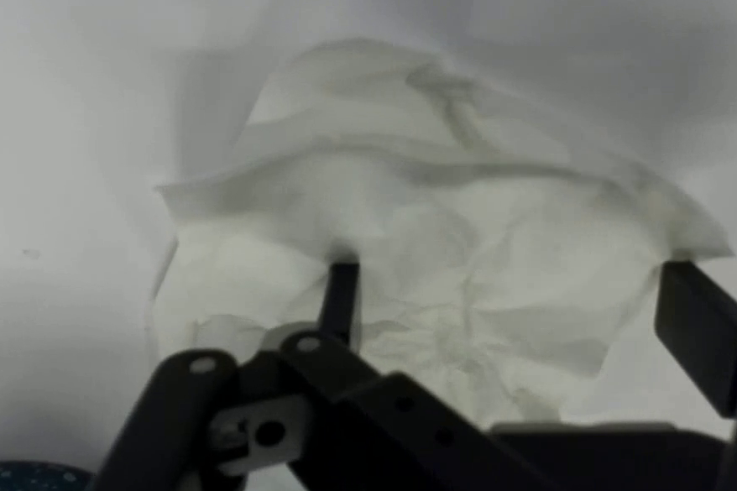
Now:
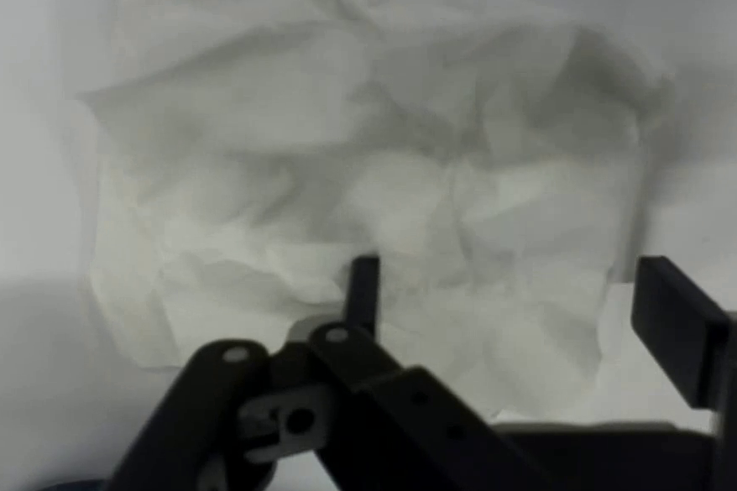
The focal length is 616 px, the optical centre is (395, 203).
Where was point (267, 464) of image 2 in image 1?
on the gripper
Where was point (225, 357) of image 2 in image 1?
on the gripper
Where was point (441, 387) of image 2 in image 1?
on the gripper
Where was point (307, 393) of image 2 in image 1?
on the gripper
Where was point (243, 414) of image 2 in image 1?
on the gripper
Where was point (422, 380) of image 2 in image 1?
on the gripper
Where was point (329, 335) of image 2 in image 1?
on the gripper
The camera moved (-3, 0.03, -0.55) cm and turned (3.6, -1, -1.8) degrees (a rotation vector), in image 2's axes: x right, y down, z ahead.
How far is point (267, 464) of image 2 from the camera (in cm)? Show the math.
Match in image 1: it moves with the camera, so can't triangulate
Estimated depth ~ 11.6 cm
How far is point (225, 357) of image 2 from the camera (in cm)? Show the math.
Match in image 1: it moves with the camera, so can't triangulate
Estimated depth ~ 11.1 cm
